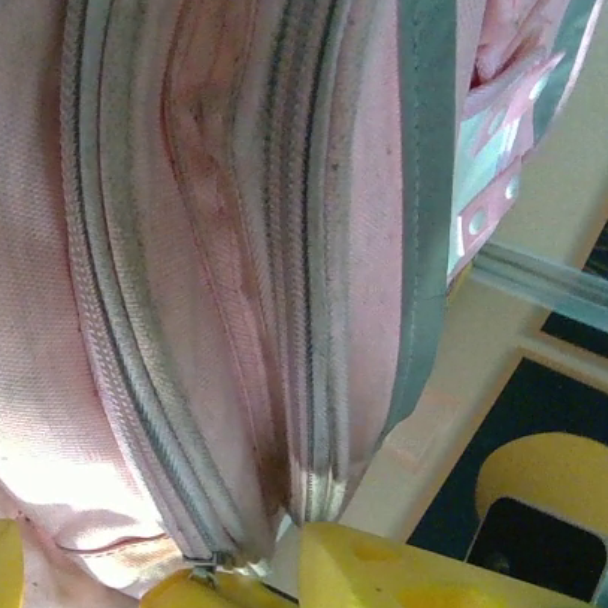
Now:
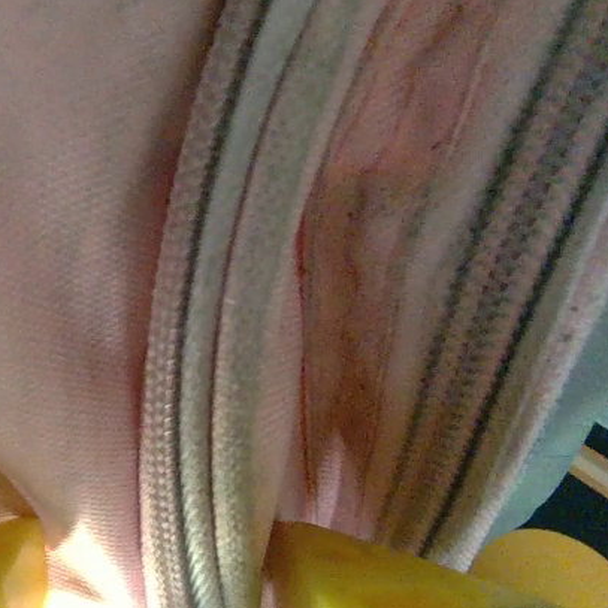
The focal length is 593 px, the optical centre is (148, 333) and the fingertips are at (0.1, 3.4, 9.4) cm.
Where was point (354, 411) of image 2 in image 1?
[249, 279]
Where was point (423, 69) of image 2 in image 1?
[227, 8]
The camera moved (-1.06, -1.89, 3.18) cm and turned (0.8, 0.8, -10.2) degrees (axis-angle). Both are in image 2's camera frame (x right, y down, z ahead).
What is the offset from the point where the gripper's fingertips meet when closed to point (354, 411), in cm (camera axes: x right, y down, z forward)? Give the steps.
Same point in image 1: (249, 279)
Lens distortion: small
With the camera's turn undone = (249, 279) rotated by (-0.8, -0.8, 10.2) degrees = (248, 305)
Parallax in x = 248 - 354 = -106 px
Pixels from centre = 248 - 148 = 100 px
Depth = (focal length × move right - pixels from centre × move ahead) / parallax = (593 × (-1.06) - 100 × 3.18) / (-106) = (-628.58 - 318) / (-106) = -946.58 / (-106) = 8.9 cm
Right of the camera = (x - centre x) × depth / focal length = (354 - 148) × 8.9 / 593 = 3.1 cm
Down from the camera = (y - centre y) × depth / focal length = (411 - 333) × 8.9 / 593 = 1.2 cm
Offset = (right, down, depth) - fingertips = (3.1, 1.2, 8.9) - (0.1, 3.4, 9.4) = (3.0, -2.2, -0.5) cm
If I closed now, would that point be between the fingertips? no
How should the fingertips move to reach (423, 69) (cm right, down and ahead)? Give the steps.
Same point in image 1: (227, 8)
Lens distortion: small
With the camera's turn undone = (227, 8) rotated by (-0.8, -0.8, 10.2) degrees = (273, 38)
Parallax in x = 273 - 423 = -150 px
Pixels from centre = 273 - 148 = 125 px
Depth = (focal length × move right - pixels from centre × move ahead) / parallax = (593 × (-1.06) - 125 × 3.18) / (-150) = (-628.58 - 397.5) / (-150) = -1026.08 / (-150) = 6.8 cm
Right of the camera = (x - centre x) × depth / focal length = (423 - 148) × 6.8 / 593 = 3.2 cm
Down from the camera = (y - centre y) × depth / focal length = (69 - 333) × 6.8 / 593 = -3.0 cm
Offset = (right, down, depth) - fingertips = (3.2, -3.0, 6.8) - (0.1, 3.4, 9.4) = (3.1, -6.4, -2.6) cm
If I closed now, would that point be between the fingertips? no
